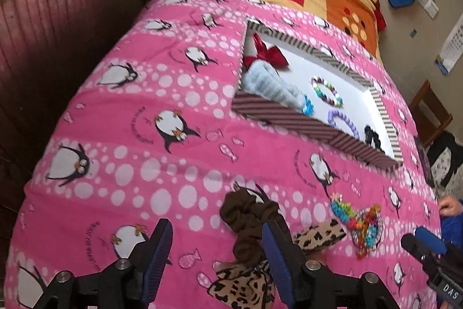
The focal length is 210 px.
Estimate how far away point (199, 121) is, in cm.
23.1
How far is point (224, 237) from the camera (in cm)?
18.5
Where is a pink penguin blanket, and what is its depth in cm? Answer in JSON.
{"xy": [150, 142], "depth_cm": 20.3}
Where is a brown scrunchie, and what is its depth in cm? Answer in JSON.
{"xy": [246, 216], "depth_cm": 17.6}
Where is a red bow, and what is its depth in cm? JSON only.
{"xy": [273, 56], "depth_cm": 30.1}
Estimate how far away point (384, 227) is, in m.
0.241
